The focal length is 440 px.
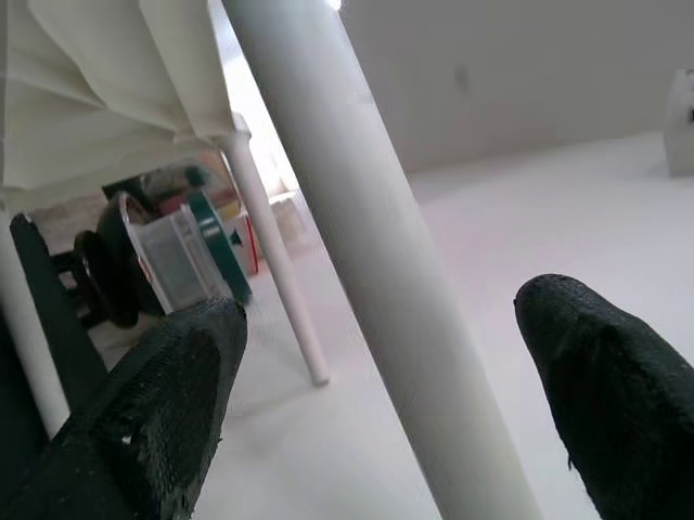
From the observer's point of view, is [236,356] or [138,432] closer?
[138,432]

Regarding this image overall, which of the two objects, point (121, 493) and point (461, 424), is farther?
point (461, 424)

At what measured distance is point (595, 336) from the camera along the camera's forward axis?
7.2 centimetres

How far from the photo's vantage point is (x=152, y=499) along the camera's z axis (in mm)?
63

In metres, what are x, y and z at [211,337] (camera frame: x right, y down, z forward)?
(-0.026, 0.016, 0.084)

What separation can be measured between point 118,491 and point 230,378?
0.037 meters

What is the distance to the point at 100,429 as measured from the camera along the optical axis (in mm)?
60

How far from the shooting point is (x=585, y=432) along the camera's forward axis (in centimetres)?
7.7

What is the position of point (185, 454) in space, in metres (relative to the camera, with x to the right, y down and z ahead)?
(-0.027, 0.033, 0.072)

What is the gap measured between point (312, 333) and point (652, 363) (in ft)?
1.535

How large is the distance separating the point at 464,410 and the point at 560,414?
0.025 m

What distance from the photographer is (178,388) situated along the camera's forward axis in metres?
0.070

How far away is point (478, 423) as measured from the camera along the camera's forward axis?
10.6cm

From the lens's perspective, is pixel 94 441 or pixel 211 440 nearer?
pixel 94 441

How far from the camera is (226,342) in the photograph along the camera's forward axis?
9.1cm

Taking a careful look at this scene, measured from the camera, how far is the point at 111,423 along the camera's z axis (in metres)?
0.060

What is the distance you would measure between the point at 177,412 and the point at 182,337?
0.49 inches

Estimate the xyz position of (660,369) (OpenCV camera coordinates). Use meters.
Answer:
(0.045, 0.017, 0.063)

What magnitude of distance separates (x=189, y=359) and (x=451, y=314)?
0.061m

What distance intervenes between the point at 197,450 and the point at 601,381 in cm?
6.9

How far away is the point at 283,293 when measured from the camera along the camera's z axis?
510mm
